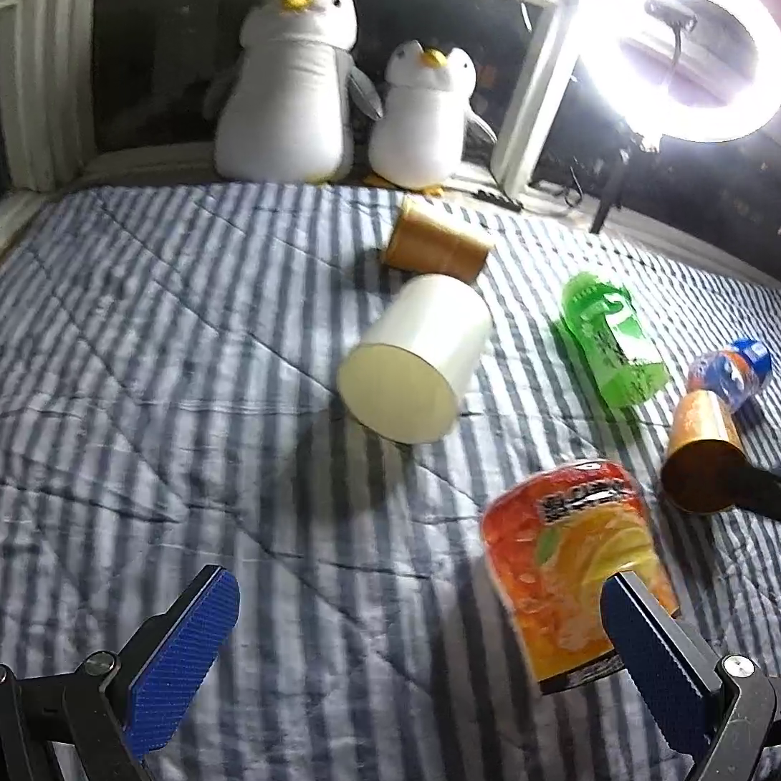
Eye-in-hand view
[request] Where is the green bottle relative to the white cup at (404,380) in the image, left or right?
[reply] right
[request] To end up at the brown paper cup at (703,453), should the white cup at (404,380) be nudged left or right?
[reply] right
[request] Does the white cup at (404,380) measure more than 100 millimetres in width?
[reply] no
